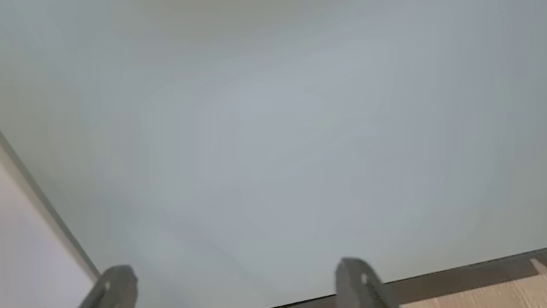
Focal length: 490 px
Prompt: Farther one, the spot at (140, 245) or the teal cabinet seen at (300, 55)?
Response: the spot at (140, 245)

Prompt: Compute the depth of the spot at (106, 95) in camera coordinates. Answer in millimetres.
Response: about 258 mm

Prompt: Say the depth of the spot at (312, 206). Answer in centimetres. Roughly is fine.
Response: about 35 cm

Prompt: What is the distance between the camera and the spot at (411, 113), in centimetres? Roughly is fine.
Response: about 31 cm

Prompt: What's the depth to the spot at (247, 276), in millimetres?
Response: about 390 mm

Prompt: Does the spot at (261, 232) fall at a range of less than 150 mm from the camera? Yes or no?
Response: no

